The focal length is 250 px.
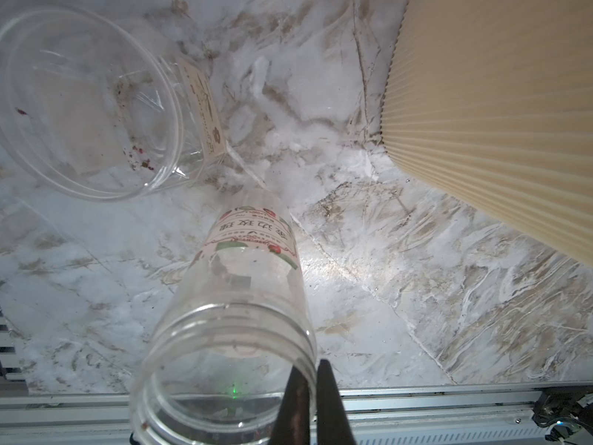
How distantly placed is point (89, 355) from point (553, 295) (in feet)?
1.980

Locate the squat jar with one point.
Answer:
(82,99)

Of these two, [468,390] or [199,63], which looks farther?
[468,390]

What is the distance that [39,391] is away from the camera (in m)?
0.312

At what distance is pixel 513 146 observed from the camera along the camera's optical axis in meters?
0.095

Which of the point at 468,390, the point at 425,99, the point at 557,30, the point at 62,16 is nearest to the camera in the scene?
the point at 557,30

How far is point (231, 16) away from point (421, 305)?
351 millimetres

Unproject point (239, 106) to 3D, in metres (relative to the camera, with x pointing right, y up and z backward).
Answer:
(-0.050, 0.096, -0.233)

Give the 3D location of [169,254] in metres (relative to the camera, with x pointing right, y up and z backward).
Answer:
(-0.130, -0.032, -0.270)

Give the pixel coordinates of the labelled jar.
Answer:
(233,309)

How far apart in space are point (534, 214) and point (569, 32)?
57mm

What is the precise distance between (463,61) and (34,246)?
37.5 cm

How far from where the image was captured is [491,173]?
0.110 m

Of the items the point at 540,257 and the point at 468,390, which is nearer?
the point at 540,257

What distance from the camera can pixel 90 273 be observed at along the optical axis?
0.888 ft

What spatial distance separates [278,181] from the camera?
0.254 metres

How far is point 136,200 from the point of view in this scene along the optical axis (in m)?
0.252

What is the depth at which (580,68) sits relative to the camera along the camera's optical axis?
70 mm

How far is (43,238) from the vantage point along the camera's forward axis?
0.845ft
